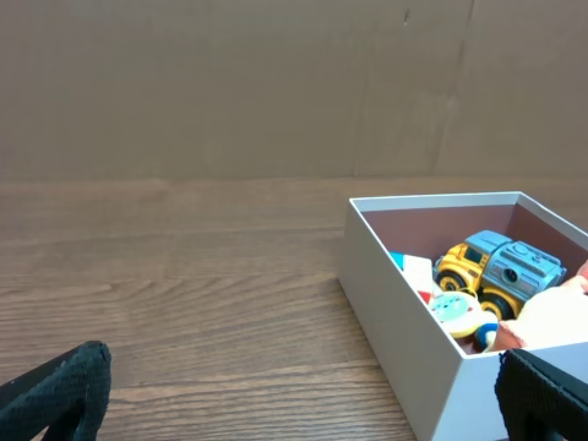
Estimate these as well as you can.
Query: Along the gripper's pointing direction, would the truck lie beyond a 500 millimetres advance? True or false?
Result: false
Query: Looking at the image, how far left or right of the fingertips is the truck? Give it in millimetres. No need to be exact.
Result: right by 163 millimetres
